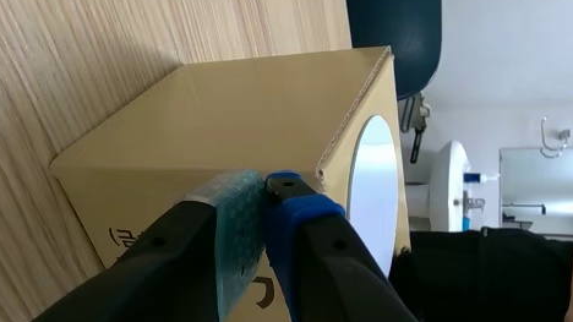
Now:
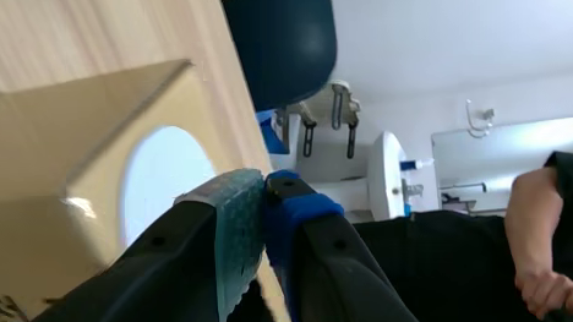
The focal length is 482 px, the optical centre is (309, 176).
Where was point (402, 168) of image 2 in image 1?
[465, 179]
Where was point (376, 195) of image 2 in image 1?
[436, 204]
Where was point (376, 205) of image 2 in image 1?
[435, 214]
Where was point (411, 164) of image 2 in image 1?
[476, 177]
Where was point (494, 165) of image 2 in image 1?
[559, 188]
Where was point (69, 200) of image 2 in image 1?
[322, 179]
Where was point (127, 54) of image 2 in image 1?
[275, 41]
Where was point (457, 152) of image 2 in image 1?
[525, 170]
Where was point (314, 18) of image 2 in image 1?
[423, 19]
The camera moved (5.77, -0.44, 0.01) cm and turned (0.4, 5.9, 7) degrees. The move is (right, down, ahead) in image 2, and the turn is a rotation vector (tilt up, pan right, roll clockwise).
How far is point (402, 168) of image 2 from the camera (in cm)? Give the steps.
Match in image 1: (465, 179)
Lens distortion: small
With the camera's turn undone = (465, 179) rotated by (-0.4, -5.9, -7) degrees = (411, 167)
Disparity in x = 411 − 402 = 9 px, too small to triangulate
Depth ≈ 264.8 cm
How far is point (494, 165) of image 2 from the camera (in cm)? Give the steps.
Match in image 1: (559, 188)
Lens distortion: small
With the camera's turn undone = (559, 188) rotated by (-0.4, -5.9, -7) degrees = (499, 165)
Disparity in x = 499 − 494 = 5 px, too small to triangulate
Depth ≈ 271.4 cm
